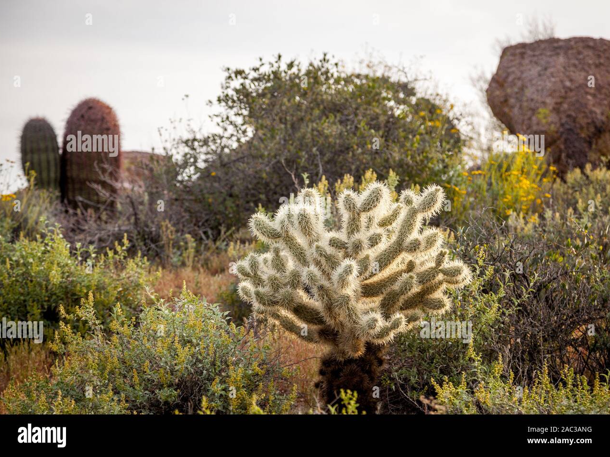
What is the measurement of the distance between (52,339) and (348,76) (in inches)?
254

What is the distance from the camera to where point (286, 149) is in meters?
8.41

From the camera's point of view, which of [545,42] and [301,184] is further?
[545,42]

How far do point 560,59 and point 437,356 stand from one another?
32.0 ft

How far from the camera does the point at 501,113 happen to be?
1230 cm

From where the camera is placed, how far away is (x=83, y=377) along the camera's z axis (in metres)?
3.45

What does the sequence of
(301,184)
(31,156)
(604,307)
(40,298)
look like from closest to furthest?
(604,307) < (40,298) < (301,184) < (31,156)

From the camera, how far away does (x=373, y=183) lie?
3.93 meters

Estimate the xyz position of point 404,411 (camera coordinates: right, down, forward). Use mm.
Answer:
(650, 1193, 3809)

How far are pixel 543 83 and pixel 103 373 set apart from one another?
34.9ft

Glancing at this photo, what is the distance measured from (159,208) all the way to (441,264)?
233 inches

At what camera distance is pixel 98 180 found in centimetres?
1120

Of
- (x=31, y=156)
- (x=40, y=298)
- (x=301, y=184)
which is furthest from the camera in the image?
(x=31, y=156)

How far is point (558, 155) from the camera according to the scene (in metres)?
11.5

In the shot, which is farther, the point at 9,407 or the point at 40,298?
the point at 40,298

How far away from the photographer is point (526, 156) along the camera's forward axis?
32.7 feet

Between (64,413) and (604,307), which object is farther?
(604,307)

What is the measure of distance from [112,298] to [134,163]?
5905 mm

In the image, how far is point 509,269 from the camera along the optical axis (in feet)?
14.1

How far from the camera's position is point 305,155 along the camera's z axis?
8195mm

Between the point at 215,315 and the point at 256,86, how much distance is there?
6319 millimetres

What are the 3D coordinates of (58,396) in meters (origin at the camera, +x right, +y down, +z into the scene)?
(-1.38, 0.94, 3.28)
